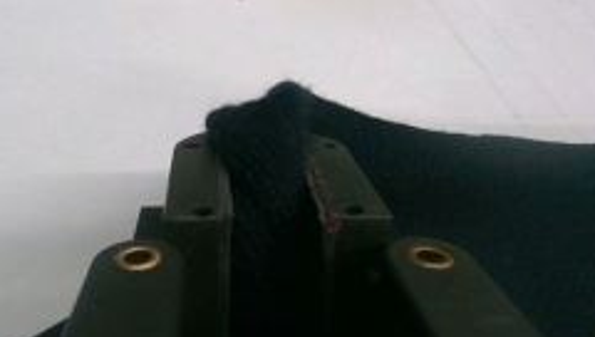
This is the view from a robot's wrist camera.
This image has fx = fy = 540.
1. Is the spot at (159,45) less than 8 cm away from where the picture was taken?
No
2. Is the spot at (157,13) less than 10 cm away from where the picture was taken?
No
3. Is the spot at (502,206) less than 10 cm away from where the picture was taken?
No
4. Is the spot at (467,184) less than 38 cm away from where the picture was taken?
Yes
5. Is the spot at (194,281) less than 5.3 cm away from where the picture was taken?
No
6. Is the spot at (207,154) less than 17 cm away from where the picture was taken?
Yes
